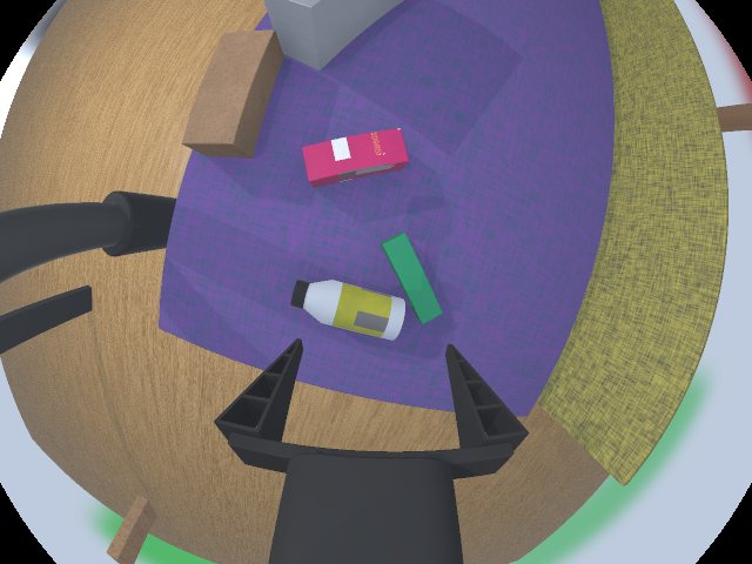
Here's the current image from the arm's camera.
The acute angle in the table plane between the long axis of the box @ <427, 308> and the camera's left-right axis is 63°.
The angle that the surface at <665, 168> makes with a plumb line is 0°.
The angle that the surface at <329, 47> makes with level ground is 90°.
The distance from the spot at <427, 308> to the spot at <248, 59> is 333 mm.
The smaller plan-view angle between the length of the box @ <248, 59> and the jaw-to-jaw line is 81°.
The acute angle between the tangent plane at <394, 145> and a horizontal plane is 0°.
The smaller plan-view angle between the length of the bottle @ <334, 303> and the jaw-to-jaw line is 15°.
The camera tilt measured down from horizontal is 77°.
